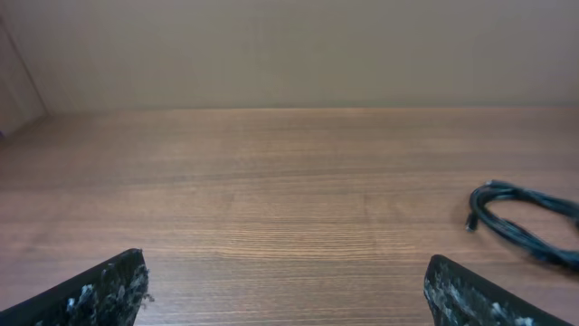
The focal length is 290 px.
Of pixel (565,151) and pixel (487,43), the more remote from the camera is pixel (487,43).
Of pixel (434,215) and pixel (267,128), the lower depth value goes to pixel (434,215).
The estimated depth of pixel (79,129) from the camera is 55 centimetres.
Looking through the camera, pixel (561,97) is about 59 centimetres away.
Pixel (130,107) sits 63 centimetres from the camera.
